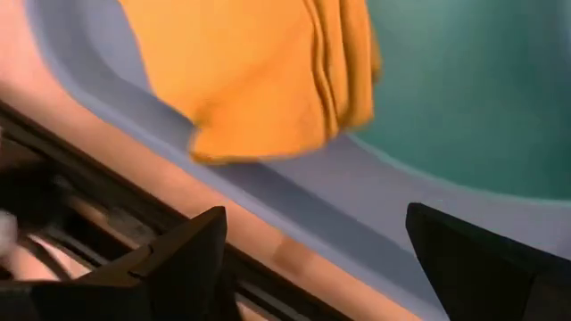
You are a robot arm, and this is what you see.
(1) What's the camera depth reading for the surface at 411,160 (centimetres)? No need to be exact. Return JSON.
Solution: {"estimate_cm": 15}
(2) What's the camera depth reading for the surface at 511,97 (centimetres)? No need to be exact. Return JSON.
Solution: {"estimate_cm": 13}
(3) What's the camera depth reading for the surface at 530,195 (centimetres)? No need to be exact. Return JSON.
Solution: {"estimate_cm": 14}
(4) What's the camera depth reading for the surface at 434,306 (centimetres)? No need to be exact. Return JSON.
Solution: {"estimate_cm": 15}
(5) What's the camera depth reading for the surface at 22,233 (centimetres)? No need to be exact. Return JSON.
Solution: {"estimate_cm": 19}
